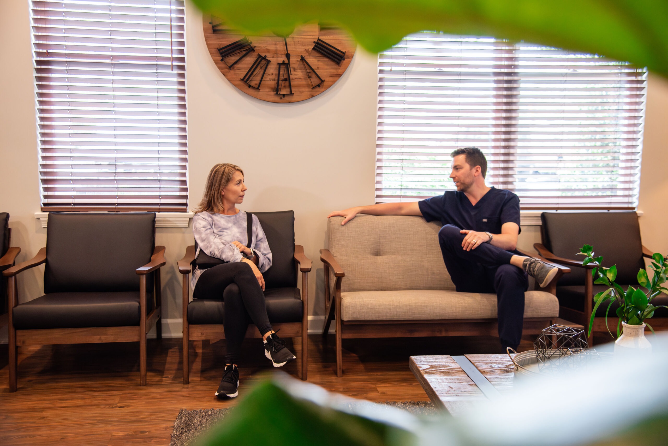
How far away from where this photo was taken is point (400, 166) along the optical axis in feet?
10.7

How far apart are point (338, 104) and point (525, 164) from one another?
60.7 inches

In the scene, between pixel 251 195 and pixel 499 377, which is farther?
pixel 251 195

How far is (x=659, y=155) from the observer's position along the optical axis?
11.0 ft

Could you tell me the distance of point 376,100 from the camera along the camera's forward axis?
313 centimetres

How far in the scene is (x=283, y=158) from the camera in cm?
310

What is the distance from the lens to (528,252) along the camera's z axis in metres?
2.88

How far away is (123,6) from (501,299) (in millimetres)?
3054

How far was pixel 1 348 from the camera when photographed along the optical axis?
284cm

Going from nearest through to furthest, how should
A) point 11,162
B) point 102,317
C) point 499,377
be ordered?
1. point 499,377
2. point 102,317
3. point 11,162

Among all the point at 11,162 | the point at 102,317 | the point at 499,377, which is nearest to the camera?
the point at 499,377

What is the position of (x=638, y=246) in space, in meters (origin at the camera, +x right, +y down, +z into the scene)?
(2.18, 0.17, 3.07)

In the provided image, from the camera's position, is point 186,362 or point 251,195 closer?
point 186,362

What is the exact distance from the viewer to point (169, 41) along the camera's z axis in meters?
2.97

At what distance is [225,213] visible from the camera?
2.74m

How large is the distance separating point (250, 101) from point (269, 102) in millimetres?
139

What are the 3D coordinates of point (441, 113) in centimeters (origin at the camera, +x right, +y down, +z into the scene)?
(82, -84, 328)

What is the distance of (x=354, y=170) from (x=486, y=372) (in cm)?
188

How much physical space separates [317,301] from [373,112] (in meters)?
1.45

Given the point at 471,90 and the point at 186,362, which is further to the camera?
the point at 471,90

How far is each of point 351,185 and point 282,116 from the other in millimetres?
705

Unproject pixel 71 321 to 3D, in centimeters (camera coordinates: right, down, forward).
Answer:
(-136, 51, 222)

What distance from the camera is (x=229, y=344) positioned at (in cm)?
226
